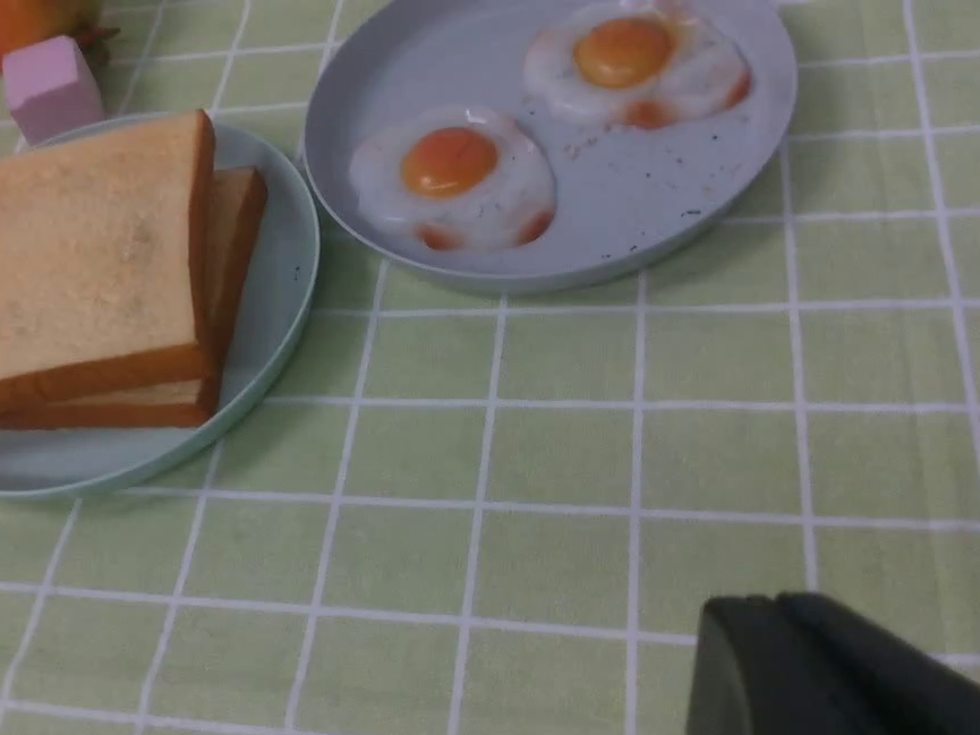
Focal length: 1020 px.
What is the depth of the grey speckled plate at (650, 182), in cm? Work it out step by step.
Actual span ≈ 17.8 cm
Opposite edges: (305, 146), (777, 146)
Span in the image = 777 − 305 = 472 px
Depth = focal length × actual span ÷ span in the image = 1020 × 17.8 ÷ 472 = 38.5 cm
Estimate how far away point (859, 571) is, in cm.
29.0
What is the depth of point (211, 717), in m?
0.312
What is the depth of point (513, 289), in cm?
36.2
